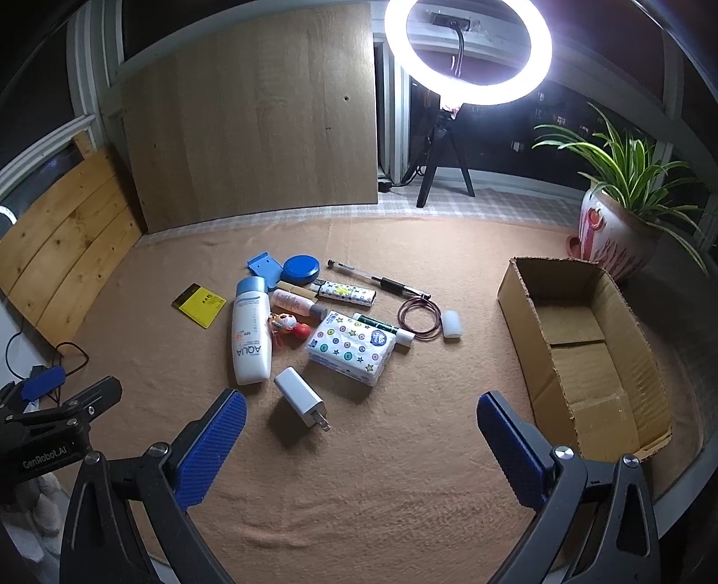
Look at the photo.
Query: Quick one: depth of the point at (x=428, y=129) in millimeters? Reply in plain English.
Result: The distance from the camera to the point at (x=428, y=129) comes out to 473 mm.
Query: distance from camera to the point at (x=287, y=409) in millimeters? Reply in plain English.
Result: The distance from the camera to the point at (x=287, y=409) comes out to 253 mm.
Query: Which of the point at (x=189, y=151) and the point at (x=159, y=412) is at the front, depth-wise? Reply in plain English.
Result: Weighing the point at (x=189, y=151) against the point at (x=159, y=412) for camera distance, the nearer is the point at (x=159, y=412).
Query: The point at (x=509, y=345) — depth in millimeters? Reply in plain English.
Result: The point at (x=509, y=345) is at a depth of 286 mm.
